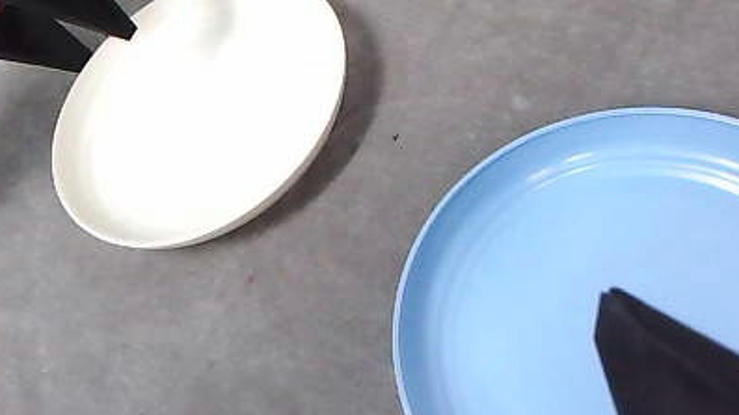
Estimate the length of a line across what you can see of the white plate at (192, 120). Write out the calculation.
True size: about 19.5 cm
Edges: (76, 222), (325, 0)
Size in pixels = sqrt((325 - 76)^2 + (222 - 0)^2) = 334 px
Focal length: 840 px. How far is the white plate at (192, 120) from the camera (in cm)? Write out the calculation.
Distance from the camera = focal length * true size / size in pixels = 840 * 19.5 / 334 = 49.0 cm
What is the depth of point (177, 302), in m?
0.458
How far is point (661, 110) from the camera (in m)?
0.372
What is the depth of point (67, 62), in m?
0.549
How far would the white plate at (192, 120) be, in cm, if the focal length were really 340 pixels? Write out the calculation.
Distance from the camera = focal length * true size / size in pixels = 340 * 19.5 / 334 = 19.9 cm
